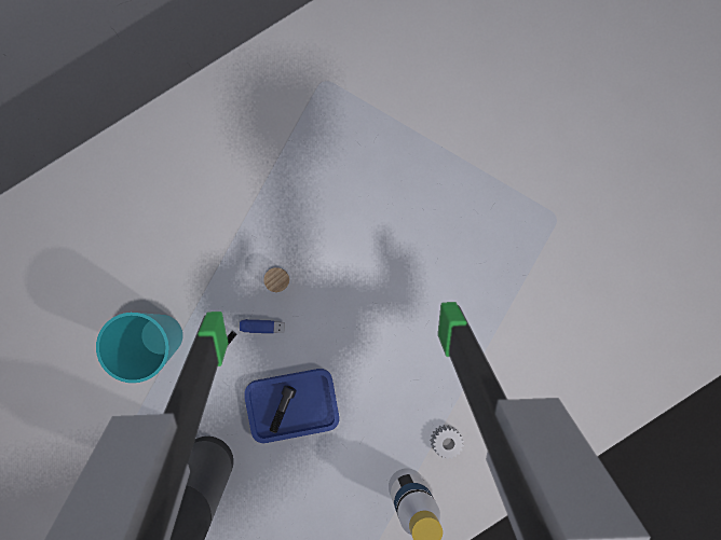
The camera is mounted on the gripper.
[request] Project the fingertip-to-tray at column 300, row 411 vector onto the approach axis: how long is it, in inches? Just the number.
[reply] 8.4
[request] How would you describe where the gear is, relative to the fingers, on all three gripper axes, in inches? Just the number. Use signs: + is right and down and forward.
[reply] +5.6, +12.0, +7.6
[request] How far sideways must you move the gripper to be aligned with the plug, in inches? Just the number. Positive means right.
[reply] -2.8
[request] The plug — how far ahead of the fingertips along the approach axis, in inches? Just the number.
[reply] 9.9
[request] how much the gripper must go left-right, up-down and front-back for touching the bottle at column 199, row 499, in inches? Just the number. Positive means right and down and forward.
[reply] -4.4, +9.5, +3.5
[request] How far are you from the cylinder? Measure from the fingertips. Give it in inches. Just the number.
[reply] 11.8
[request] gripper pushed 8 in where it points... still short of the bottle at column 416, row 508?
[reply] No
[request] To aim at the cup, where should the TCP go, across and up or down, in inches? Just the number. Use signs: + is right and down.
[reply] -8.1, +7.3
